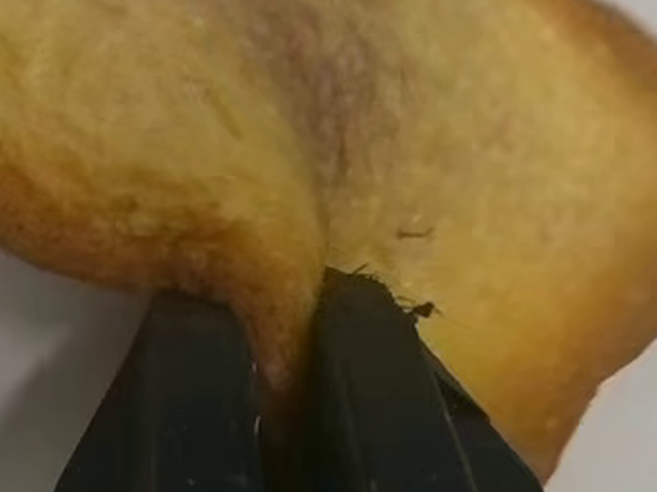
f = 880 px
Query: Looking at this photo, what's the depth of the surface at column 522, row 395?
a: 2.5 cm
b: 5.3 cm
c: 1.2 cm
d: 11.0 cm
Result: d: 11.0 cm
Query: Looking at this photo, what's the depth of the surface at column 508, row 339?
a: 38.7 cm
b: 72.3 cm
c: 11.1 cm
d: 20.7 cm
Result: c: 11.1 cm
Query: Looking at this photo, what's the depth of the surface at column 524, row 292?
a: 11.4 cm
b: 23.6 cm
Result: a: 11.4 cm
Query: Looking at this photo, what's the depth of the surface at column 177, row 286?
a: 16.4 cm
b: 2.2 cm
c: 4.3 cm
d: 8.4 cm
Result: d: 8.4 cm
